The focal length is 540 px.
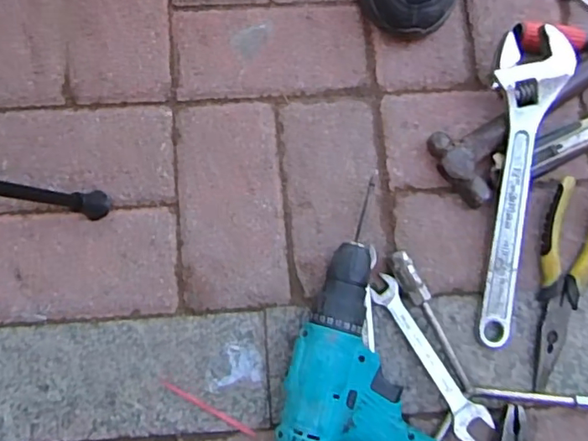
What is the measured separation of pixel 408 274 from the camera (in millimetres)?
480

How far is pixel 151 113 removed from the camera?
503 millimetres

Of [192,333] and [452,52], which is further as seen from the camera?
[452,52]

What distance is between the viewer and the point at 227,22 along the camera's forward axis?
532mm

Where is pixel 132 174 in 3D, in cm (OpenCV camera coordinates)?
(-14.9, -4.2, 49.1)

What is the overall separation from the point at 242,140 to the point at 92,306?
8.05 inches

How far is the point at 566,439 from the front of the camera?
1.556 feet

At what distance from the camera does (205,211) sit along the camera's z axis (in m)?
0.494

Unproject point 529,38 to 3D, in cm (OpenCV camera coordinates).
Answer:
(22.1, -17.2, 52.5)

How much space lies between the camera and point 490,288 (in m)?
0.491

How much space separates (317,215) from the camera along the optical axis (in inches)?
19.88

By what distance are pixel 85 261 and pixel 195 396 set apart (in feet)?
0.502

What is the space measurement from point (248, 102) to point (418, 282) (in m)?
0.230

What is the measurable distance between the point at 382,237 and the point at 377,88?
149 millimetres

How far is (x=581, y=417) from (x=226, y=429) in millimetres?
301

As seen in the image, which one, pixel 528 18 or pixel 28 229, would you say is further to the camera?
pixel 528 18

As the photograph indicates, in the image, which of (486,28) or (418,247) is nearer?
(418,247)

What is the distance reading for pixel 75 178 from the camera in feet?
1.580

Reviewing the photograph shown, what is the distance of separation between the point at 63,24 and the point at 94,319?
28.4cm

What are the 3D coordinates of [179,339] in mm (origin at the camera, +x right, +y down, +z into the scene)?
(-101, 104, 470)

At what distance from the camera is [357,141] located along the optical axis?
0.523 metres
